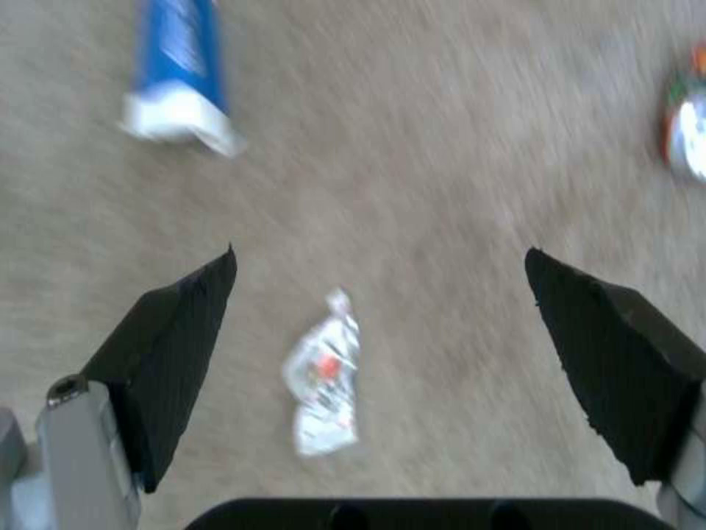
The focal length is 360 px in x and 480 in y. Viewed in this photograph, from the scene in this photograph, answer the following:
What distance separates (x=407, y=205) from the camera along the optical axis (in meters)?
0.30

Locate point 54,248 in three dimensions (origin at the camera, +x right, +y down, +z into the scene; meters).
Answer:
(-0.233, -0.011, 0.279)

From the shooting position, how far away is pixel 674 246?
1.022 ft

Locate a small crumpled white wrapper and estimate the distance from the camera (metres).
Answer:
(323, 375), 0.287 metres

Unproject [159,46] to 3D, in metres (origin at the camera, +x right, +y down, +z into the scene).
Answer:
(-0.150, -0.129, 0.280)

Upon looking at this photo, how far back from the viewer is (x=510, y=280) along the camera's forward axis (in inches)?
11.84

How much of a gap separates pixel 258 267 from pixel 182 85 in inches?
4.75

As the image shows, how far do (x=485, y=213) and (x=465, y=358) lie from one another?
0.09m

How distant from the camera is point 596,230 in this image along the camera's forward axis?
308mm

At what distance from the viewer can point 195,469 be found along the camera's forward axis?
0.28 m

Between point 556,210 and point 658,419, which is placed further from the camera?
point 556,210

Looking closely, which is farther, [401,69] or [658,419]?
[401,69]

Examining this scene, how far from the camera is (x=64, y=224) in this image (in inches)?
11.06

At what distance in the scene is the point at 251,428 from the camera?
280 millimetres

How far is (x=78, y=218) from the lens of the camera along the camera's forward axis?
282mm

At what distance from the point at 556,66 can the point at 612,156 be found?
0.08m

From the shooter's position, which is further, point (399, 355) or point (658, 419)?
point (399, 355)

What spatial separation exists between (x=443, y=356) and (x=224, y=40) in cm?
26.8
